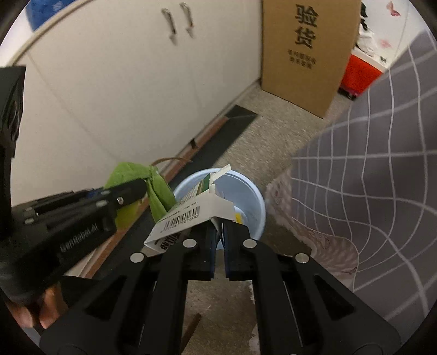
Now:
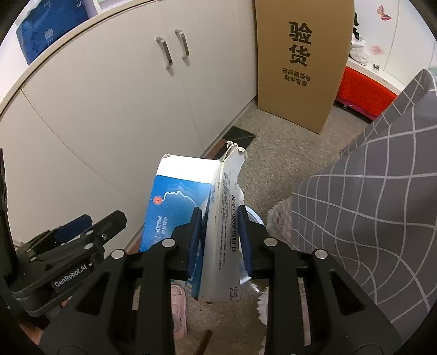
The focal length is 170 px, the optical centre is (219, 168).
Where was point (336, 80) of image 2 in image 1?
[342, 64]
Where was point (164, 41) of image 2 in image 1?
[169, 12]
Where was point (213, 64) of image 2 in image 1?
[217, 38]
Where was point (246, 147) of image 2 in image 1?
[248, 125]
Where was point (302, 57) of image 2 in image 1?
[307, 39]
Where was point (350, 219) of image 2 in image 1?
[358, 167]
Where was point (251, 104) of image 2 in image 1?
[255, 85]
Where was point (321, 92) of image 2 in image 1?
[325, 76]
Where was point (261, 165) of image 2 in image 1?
[262, 144]
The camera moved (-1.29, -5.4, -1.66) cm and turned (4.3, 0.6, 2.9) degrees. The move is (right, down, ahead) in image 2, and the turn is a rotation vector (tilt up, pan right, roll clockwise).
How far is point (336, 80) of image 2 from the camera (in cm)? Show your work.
Same point in image 1: (342, 64)
Lens distortion: too large to triangulate
Estimated depth: about 56.3 cm
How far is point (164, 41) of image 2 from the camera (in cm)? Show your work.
Same point in image 1: (169, 12)
Lens distortion: too large to triangulate
Estimated depth: about 33.7 cm
